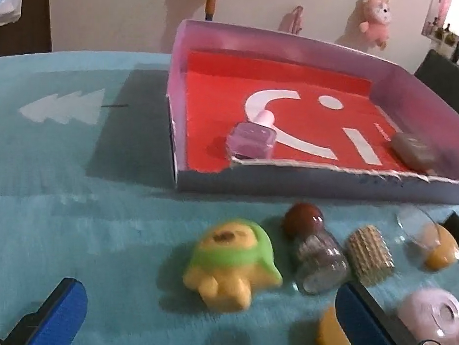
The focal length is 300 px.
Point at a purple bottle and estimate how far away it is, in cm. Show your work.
Location: (251, 140)
Edge pixels: (229, 134), (276, 134)
Size in the image = 276 - 229 = 47 px
True size ≈ 3.6 cm
Distance from the camera = focal length * true size / size in the image = 300 * 3.6 / 47 = 23.0 cm
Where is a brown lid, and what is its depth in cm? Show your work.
Location: (303, 218)
Edge pixels: (282, 223), (322, 213)
Size in the image = sqrt((322 - 282)^2 + (223 - 213)^2) = 41 px
True size ≈ 2.5 cm
Distance from the camera = focal length * true size / size in the image = 300 * 2.5 / 41 = 18.3 cm
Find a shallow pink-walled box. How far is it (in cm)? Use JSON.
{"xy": [413, 107], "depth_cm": 32.9}
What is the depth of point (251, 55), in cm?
34.3
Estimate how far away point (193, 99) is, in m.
0.30
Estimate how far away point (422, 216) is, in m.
0.17
